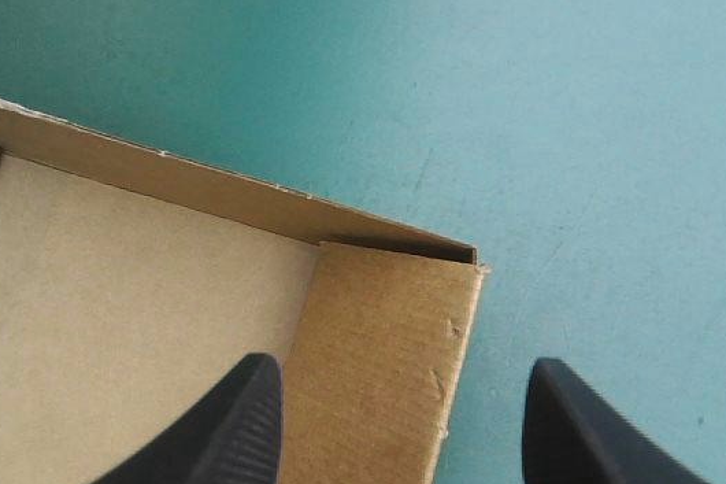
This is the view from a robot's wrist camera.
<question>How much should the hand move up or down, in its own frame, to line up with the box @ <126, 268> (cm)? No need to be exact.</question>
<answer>7 centimetres down</answer>
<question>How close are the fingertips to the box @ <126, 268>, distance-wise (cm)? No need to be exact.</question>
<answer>roughly 27 centimetres</answer>
